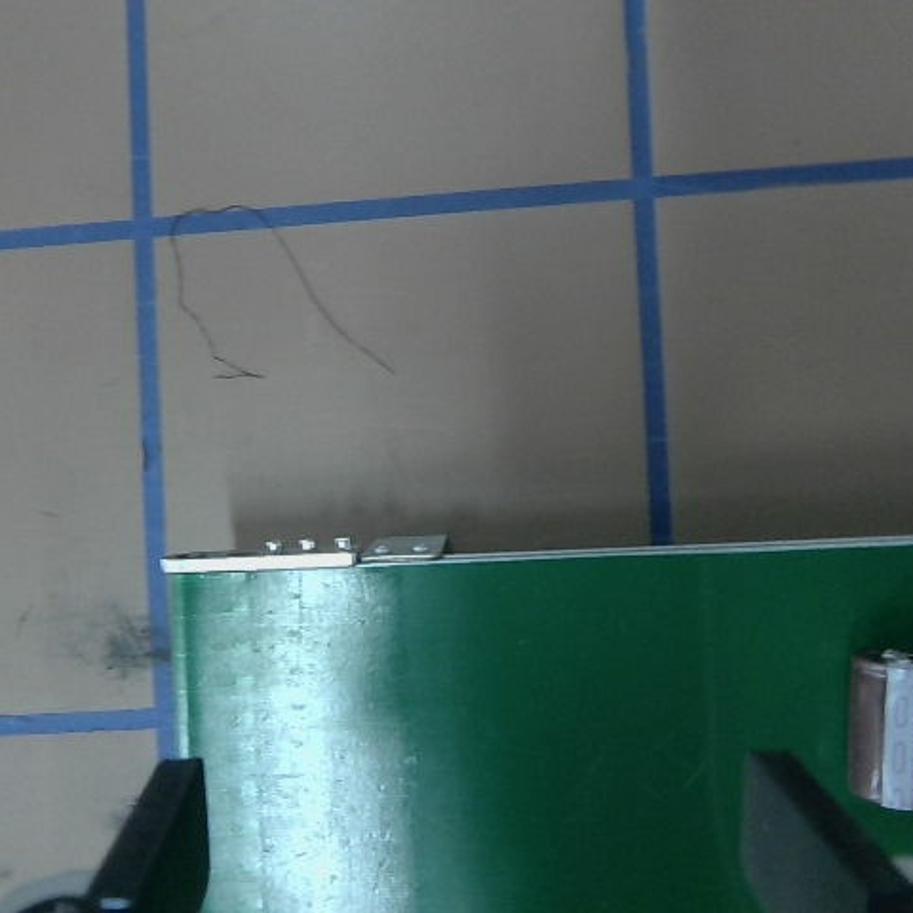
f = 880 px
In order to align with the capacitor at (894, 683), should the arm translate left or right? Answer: Pretty sure it's right.
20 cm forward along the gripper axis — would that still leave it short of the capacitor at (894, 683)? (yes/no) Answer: No
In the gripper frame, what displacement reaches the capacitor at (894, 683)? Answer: The gripper should go 17.3 cm right, 4.4 cm down and 16.4 cm forward.
